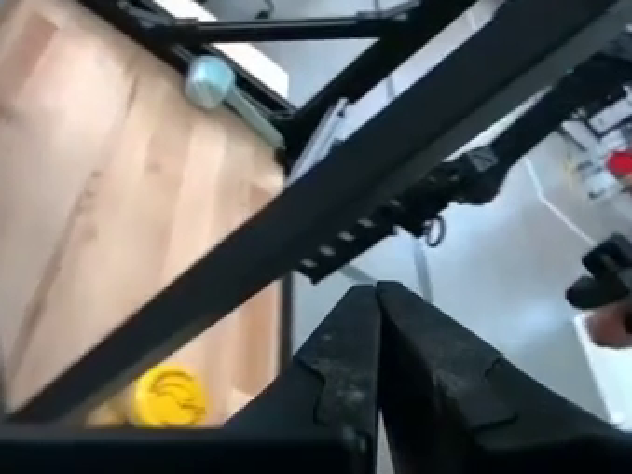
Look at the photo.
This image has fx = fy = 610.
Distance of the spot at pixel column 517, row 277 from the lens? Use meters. ~3.356 m.
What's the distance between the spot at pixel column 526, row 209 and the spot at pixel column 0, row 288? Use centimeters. ~403.4 cm.
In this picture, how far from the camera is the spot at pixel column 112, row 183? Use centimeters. ~56.9 cm.
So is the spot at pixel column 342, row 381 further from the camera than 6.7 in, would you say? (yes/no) No.
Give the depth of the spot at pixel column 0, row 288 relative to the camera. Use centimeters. ~44.1 cm.
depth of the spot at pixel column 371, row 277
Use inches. ~89.9 in.
